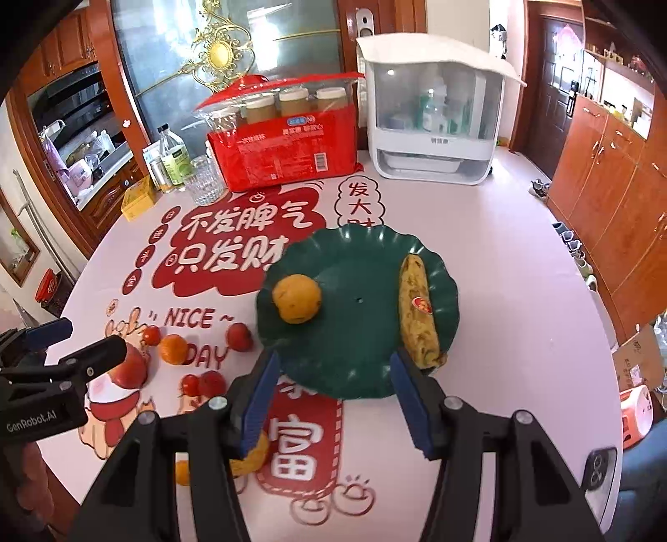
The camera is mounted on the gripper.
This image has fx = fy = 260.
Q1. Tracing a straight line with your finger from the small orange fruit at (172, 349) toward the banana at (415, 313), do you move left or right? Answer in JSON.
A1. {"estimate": "right"}

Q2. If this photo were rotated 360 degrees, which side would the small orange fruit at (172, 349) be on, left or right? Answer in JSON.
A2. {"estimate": "left"}

